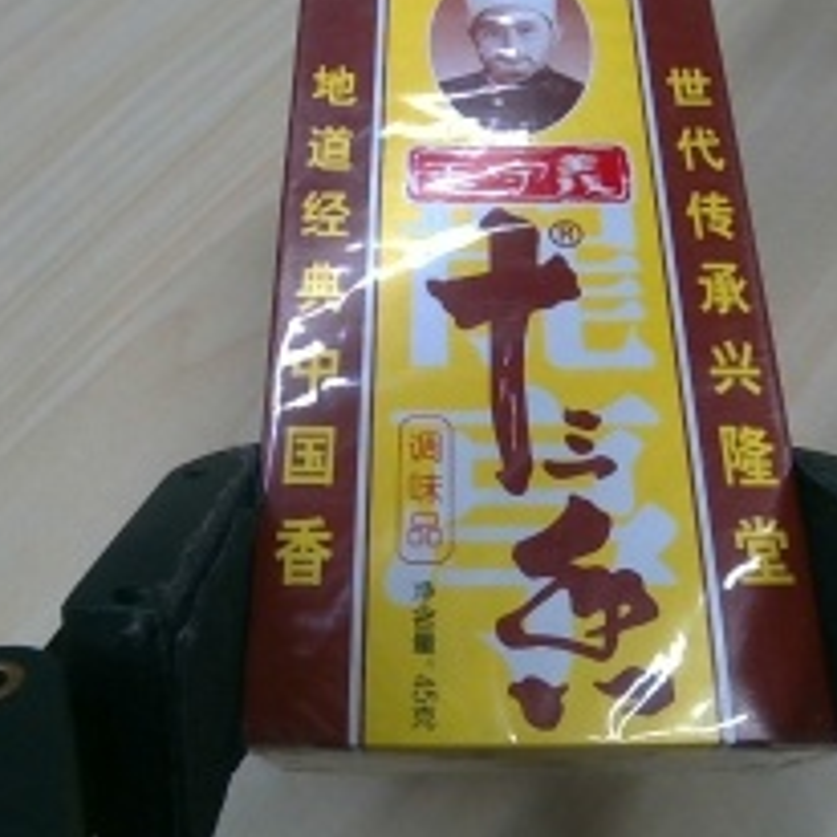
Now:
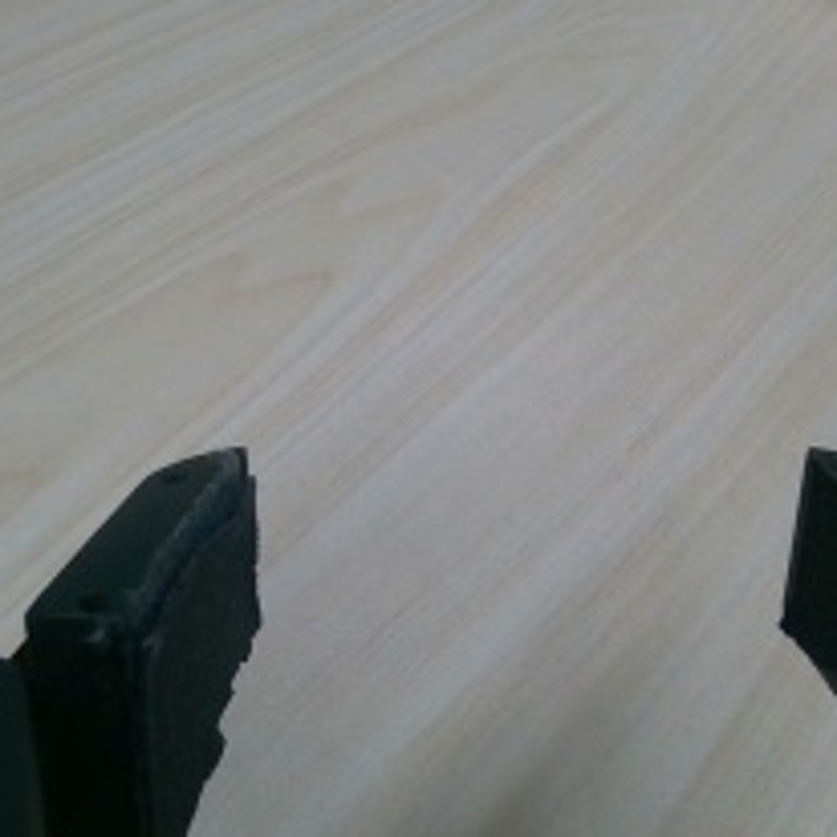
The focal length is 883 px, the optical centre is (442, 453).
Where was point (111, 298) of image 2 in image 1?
[45, 392]
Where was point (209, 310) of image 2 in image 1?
[155, 395]
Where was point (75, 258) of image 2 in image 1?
[1, 341]
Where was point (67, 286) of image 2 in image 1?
out of view
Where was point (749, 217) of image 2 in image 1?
[814, 164]
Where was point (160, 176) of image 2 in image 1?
[88, 214]
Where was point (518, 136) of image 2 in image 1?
hidden
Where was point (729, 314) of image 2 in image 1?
[791, 317]
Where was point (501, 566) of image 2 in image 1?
hidden
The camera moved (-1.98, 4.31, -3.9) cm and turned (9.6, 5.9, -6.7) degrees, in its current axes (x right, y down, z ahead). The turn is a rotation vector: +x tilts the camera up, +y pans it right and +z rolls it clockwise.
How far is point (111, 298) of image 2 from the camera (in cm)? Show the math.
Match in image 1: (45, 392)
Lens distortion: small
Corrected for the turn = (45, 392) rotated by (-9.6, -5.9, 6.7) degrees = (-67, 487)
Parallax in y = 487 - 298 = 189 px
Pixels from centre = 487 - 453 = 34 px
Depth = (focal length * move down - pixels from centre * move ahead) / parallax = (883 * 4.31 - 34 * (-3.9)) / 189 = (3805.73 - (-132.6)) / 189 = 3938.33 / 189 = 20.8 cm
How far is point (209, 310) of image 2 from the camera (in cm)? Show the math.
Match in image 1: (155, 395)
Lens distortion: small
Corrected for the turn = (155, 395) rotated by (-9.6, -5.9, 6.7) degrees = (51, 504)
Parallax in y = 504 - 310 = 194 px
Pixels from centre = 504 - 453 = 51 px
Depth = (focal length * move down - pixels from centre * move ahead) / parallax = (883 * 4.31 - 51 * (-3.9)) / 194 = (3805.73 - (-198.9)) / 194 = 4004.63 / 194 = 20.6 cm
